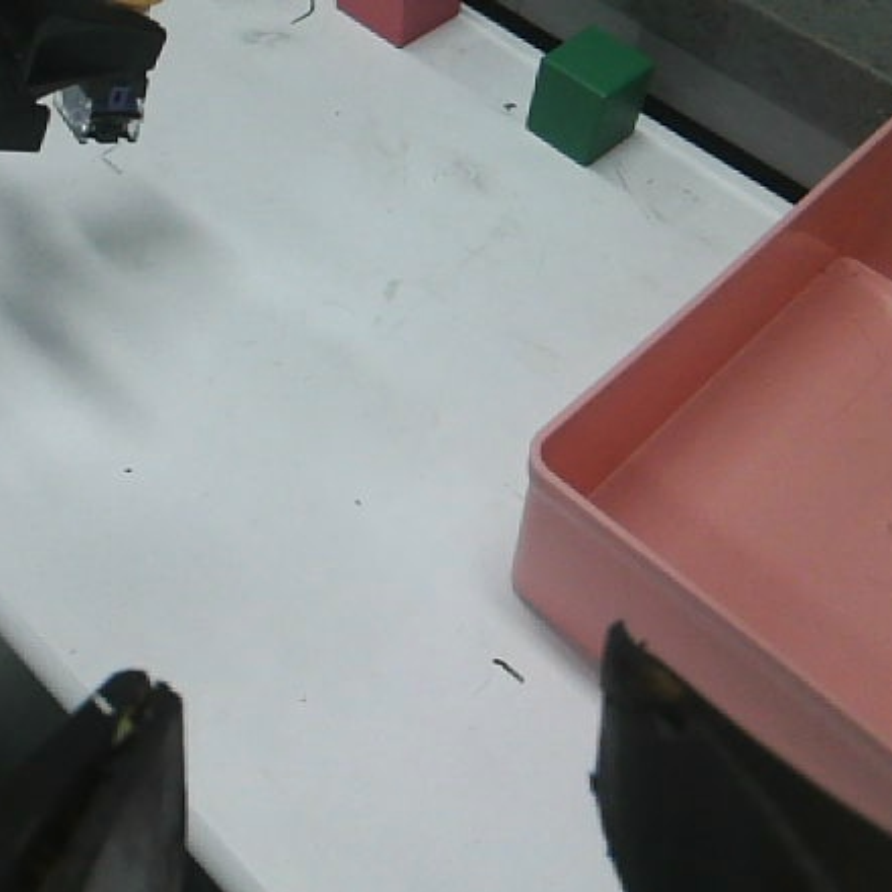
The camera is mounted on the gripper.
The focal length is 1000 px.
Q1. Right or left: which way to slide the gripper toward the pink bin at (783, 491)?
A1. right

Q2. How much further along its pointing direction must the tool tip go to reach the level of the pink bin? (Unit: mm) Roughly is fine. Leave out the unit.
A2. 341

